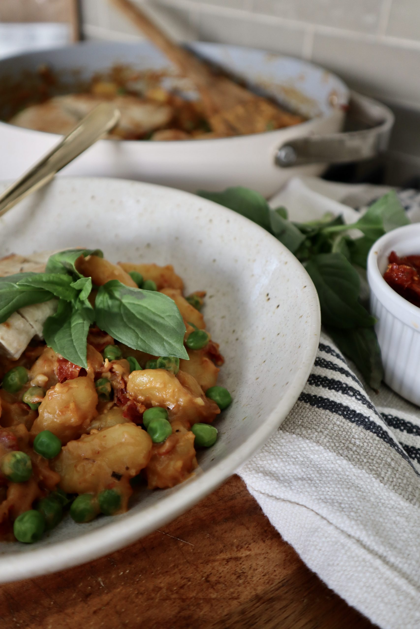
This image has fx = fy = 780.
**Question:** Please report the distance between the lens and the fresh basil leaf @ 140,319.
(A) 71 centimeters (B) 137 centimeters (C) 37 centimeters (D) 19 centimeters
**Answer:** C

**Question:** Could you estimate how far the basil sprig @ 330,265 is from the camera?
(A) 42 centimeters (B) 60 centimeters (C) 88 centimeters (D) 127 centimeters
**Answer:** A

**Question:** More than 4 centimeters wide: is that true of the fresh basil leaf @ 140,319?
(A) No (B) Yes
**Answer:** A

